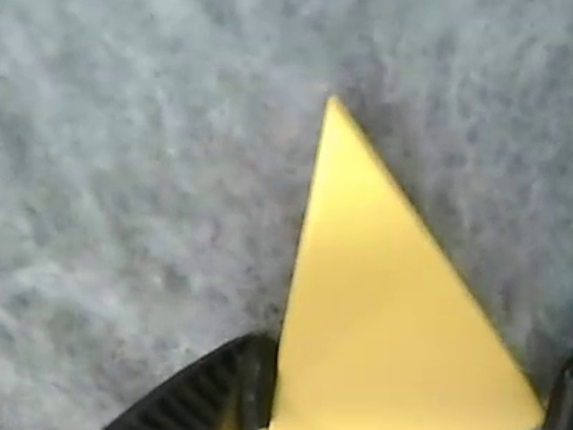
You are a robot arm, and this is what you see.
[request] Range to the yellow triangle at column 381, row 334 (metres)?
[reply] 0.106 metres
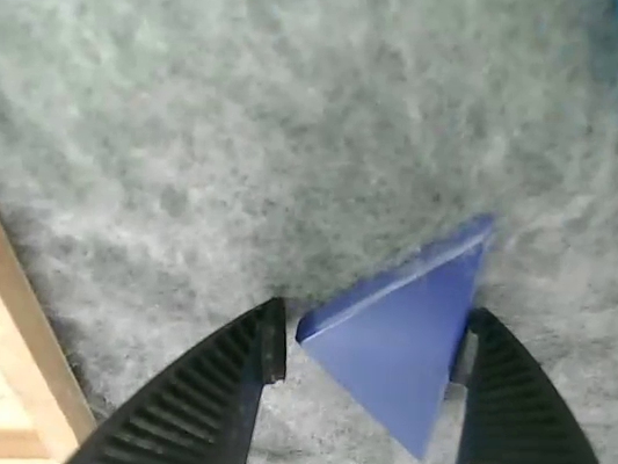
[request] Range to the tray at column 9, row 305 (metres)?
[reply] 0.110 metres
